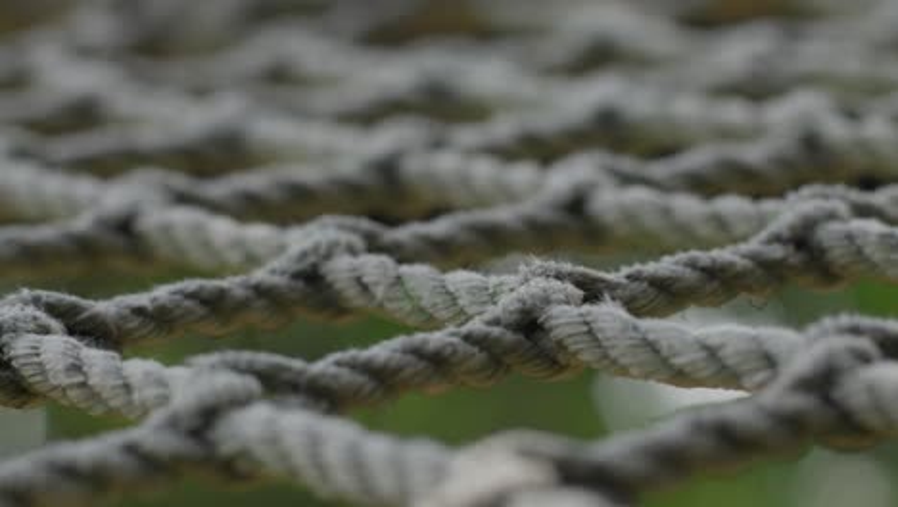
Quick check: width of the rope knot located at (808, 237)? Measure in inches. Format: JSON
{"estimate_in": 1.3}
